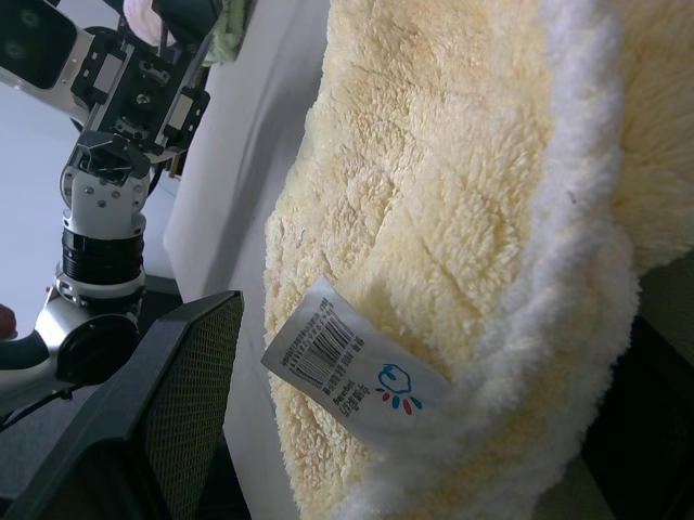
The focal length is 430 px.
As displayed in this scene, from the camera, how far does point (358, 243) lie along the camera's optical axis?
0.108m

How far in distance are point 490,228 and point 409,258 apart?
0.018 meters

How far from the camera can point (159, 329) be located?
76mm

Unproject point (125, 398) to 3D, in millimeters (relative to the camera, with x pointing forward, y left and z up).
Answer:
(61, 31, -20)

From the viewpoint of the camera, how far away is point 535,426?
0.202 feet

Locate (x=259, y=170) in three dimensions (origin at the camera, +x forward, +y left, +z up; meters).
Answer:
(0.321, 0.061, 0.067)

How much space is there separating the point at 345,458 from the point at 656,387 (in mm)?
63

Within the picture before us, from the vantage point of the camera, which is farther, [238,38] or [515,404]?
[238,38]

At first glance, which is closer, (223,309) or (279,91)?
(223,309)

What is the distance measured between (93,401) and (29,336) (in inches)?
13.95

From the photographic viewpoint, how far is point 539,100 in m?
0.064

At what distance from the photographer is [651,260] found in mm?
67

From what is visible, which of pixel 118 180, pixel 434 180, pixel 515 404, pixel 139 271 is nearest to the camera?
pixel 515 404

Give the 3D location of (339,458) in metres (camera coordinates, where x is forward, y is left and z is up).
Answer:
(0.099, 0.000, -0.046)

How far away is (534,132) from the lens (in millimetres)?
66

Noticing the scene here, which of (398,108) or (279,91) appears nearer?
(398,108)

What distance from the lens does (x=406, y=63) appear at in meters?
0.106

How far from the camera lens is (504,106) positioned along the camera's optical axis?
0.070 m

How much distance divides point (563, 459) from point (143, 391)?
65 mm

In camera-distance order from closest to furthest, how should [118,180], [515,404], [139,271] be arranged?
[515,404]
[118,180]
[139,271]

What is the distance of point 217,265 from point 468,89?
29.3 centimetres

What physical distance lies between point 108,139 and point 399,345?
0.749 feet

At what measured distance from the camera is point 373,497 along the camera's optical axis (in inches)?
2.50
